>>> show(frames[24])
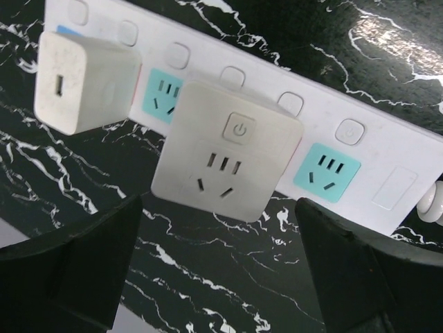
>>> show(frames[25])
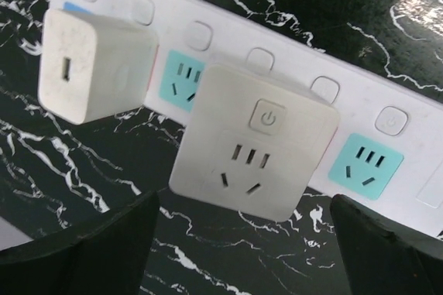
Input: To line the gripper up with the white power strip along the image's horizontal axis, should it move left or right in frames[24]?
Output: right
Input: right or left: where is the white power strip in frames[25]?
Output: right
